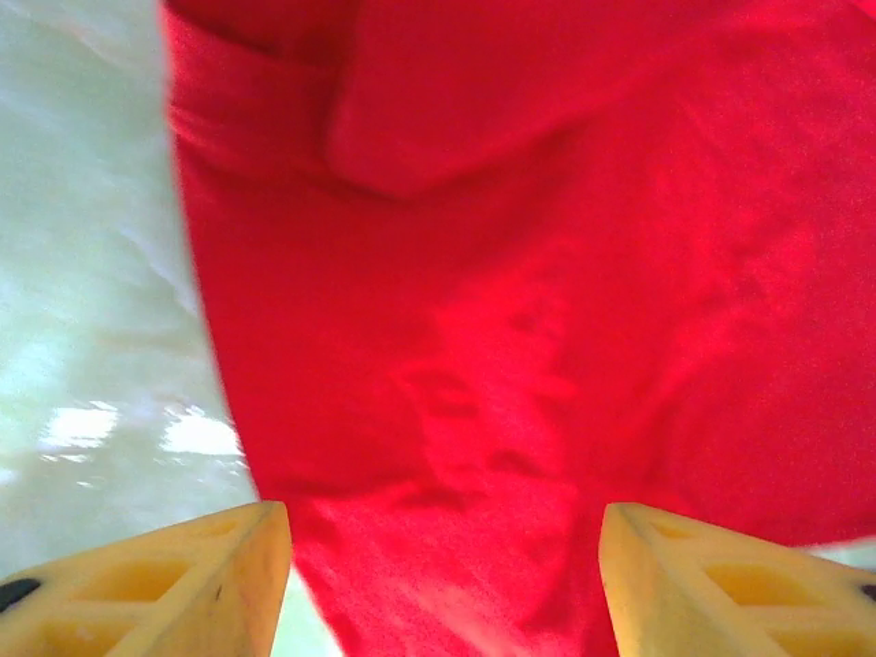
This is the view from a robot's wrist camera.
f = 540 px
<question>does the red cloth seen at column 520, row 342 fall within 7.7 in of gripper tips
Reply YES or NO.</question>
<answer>YES</answer>
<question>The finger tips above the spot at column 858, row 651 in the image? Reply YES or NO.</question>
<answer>YES</answer>
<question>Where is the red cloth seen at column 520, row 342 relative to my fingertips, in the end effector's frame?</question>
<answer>right 1.1 in, then down 1.2 in, then forward 4.1 in</answer>
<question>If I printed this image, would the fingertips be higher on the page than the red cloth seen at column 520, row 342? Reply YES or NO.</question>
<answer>NO</answer>
